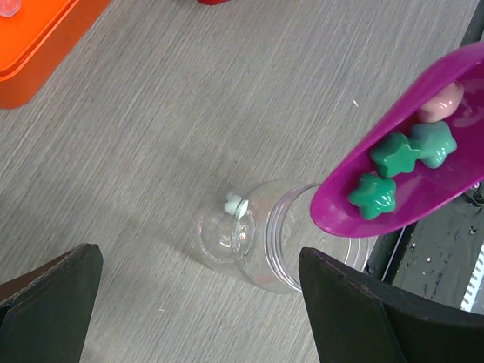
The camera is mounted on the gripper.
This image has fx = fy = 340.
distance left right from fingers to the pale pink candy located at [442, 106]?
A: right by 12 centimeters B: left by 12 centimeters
A
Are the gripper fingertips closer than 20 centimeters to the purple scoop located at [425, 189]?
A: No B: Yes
B
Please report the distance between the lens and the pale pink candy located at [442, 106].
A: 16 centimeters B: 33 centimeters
A
